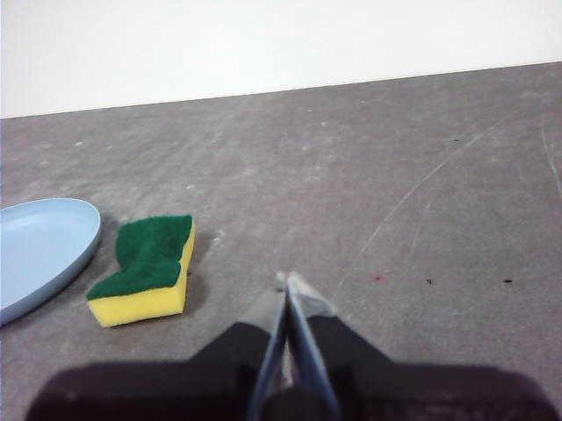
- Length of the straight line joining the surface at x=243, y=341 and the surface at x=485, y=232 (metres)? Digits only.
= 0.298
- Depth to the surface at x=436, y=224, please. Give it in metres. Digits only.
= 0.347
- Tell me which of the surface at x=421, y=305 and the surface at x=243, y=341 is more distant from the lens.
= surface at x=421, y=305
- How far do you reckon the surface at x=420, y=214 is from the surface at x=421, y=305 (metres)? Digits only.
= 0.111
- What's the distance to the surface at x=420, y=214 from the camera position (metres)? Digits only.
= 0.363
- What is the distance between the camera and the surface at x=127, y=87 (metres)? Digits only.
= 0.830
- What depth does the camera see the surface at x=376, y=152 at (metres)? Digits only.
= 0.484
